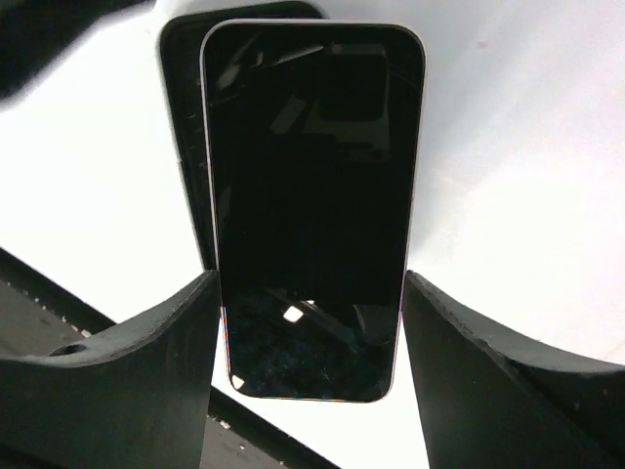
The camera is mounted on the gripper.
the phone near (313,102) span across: 3 inches
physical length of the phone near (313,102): 6 inches
